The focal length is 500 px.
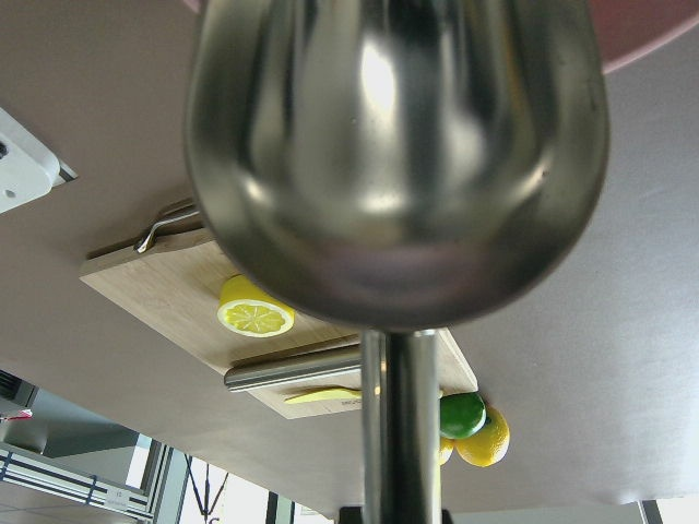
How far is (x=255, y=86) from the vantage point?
0.305 ft

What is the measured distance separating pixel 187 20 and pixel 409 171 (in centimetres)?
21.0

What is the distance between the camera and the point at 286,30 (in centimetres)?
8.9

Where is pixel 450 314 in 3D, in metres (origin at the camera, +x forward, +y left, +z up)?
(0.098, -0.019, -0.011)

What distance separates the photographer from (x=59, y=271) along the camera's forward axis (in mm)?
414

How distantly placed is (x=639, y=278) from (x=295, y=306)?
38.4cm

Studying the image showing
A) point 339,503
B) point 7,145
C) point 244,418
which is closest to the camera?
point 7,145

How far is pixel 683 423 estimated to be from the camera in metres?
0.650

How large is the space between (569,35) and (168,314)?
403 millimetres

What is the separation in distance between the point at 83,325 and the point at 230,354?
0.144 metres

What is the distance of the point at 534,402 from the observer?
60.6 centimetres

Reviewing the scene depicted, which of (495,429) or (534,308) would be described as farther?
(495,429)

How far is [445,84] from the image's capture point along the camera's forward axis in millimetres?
85

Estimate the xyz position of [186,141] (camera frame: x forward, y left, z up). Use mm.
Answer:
(112, 36, 26)

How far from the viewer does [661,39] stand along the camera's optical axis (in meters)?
0.150

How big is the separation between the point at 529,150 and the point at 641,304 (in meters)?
0.410

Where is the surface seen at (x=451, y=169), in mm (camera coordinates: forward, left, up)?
(88, -17, 16)

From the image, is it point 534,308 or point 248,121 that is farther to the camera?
point 534,308

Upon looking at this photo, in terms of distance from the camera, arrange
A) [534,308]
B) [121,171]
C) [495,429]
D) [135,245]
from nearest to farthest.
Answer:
[121,171] < [135,245] < [534,308] < [495,429]

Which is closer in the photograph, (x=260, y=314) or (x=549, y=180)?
(x=549, y=180)

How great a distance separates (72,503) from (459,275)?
1.460 meters

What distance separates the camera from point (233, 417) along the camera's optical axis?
2.192 feet

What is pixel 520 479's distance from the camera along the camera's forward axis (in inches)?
34.62
